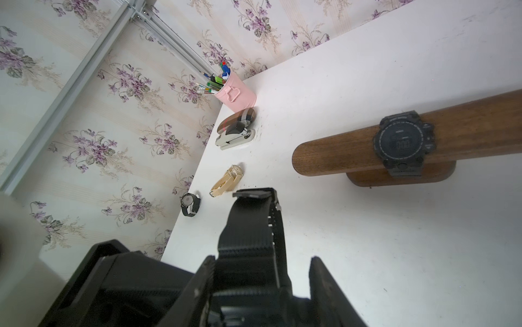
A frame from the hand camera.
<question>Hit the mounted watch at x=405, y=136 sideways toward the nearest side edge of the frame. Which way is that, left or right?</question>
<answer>Right</answer>
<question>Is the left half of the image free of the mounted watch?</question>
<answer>Yes</answer>
